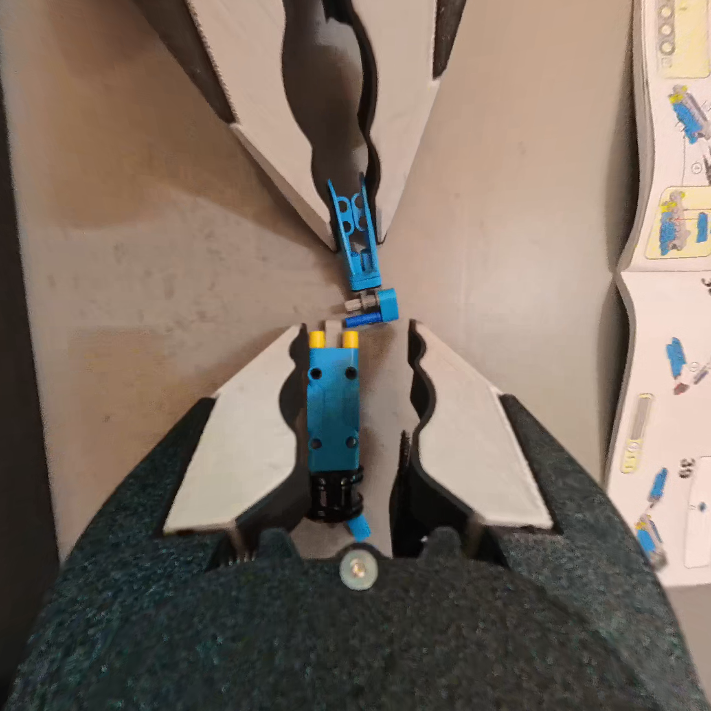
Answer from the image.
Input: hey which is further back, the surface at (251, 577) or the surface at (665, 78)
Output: surface at (665, 78)
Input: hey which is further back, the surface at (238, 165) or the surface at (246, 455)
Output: surface at (238, 165)
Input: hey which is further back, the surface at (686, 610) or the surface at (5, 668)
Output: surface at (686, 610)
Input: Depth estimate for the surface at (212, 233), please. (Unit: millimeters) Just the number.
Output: 160
